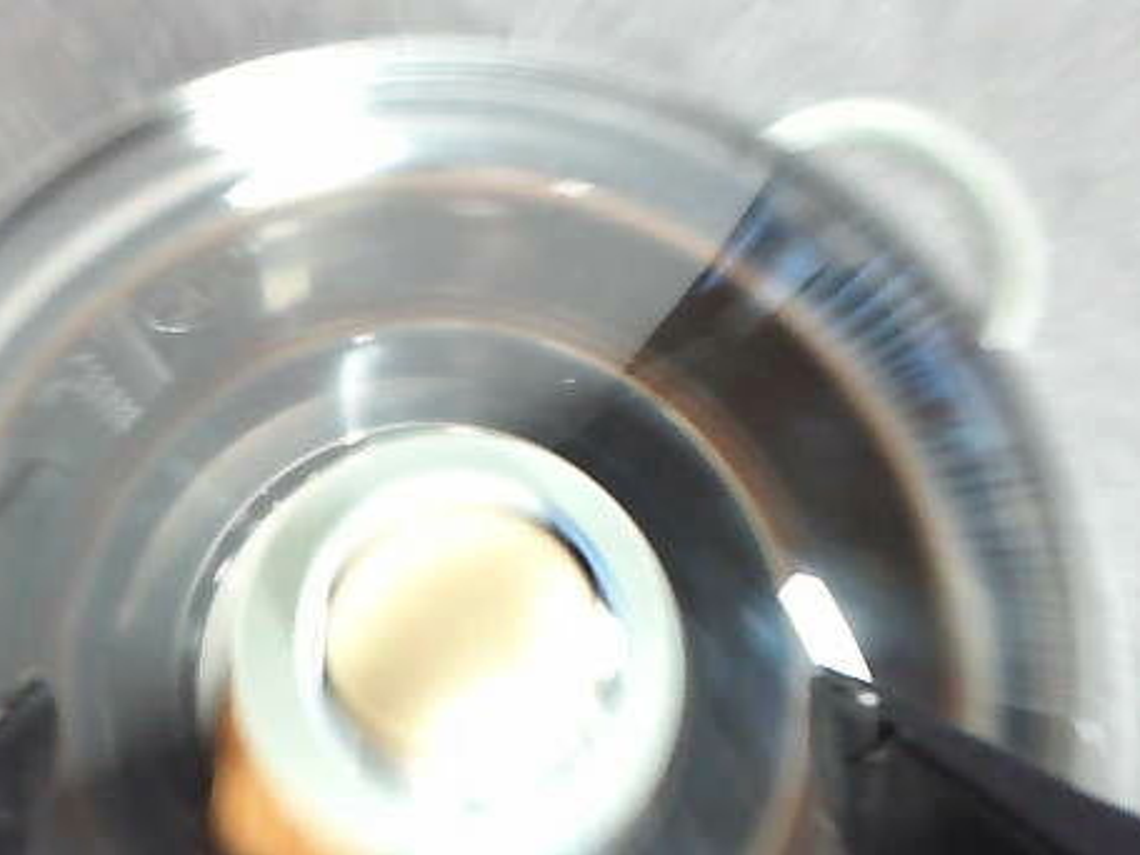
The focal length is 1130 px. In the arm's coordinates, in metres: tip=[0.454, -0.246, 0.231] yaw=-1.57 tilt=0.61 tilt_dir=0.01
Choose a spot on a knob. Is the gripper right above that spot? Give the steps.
Knob: pixel (456, 653)
Going straight down, the gripper lands at: (435, 717)
Gap right in the image: about 0.003 m
Gap up in the image: about 0.009 m
Image right, in the arm's axes = (cos(yaw), sin(yaw)) = (cos(-1.57), sin(-1.57)) = (0.001, -1.000)
Image up, in the arm's axes = (-sin(yaw), cos(yaw)) = (1.000, 0.001)
Move = gap right * image right + gap up * image up = 0.003 * (0.001, -1.000) + 0.009 * (1.000, 0.001) = (0.009, -0.003) m
Goal = tip + move = (0.454, -0.246) + (0.009, -0.003) = (0.463, -0.249) m
Length of the move = sqrt(0.009^2 + (-0.003)^2) = 0.009 m
Lined up (within 0.02 m)? 0.009 < 0.02, so yes
